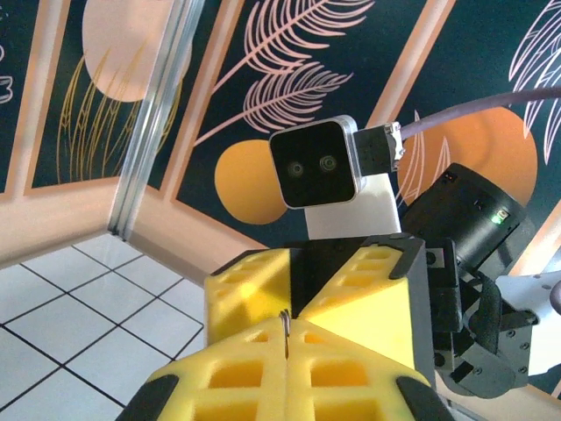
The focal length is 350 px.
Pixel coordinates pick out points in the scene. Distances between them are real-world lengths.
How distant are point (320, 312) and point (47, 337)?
1.639ft

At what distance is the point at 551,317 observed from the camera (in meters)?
0.24

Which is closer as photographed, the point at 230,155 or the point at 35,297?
the point at 35,297

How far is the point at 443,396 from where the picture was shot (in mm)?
697

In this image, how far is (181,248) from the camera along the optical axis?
79.3cm

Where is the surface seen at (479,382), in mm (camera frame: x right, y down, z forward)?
(134, 114, 229)

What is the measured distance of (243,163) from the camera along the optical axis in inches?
28.24

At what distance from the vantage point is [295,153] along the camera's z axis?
181 mm

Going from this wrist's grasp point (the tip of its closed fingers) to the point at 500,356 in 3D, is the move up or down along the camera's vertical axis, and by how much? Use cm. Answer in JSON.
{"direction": "down", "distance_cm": 6.3}

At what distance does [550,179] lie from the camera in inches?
22.91

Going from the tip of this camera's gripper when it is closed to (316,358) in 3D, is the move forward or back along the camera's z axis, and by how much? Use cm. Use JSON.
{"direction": "back", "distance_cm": 2.2}

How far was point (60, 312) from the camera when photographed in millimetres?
499

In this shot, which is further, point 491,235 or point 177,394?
point 491,235

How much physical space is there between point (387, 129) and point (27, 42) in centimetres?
50.1

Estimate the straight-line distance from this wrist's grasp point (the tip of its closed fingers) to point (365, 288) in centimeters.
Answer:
3.0

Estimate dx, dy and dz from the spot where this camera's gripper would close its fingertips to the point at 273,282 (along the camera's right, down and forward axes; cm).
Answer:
(-0.4, -0.4, 5.6)

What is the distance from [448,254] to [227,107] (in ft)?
2.02

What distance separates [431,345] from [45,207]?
2.165ft

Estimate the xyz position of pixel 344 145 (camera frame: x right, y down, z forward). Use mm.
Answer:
(32, -33, 169)

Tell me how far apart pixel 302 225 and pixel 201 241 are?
0.24 meters

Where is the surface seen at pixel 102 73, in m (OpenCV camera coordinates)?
(-0.296, -0.233, 0.576)

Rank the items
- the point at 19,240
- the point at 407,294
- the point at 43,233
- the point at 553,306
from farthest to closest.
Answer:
the point at 43,233, the point at 19,240, the point at 553,306, the point at 407,294

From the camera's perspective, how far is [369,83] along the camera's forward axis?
62.4 centimetres

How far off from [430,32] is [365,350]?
0.65 metres

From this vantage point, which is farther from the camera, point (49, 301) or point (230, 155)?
point (230, 155)

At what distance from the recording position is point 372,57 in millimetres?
613

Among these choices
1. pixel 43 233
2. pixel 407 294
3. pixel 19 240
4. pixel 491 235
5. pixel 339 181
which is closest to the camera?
pixel 407 294
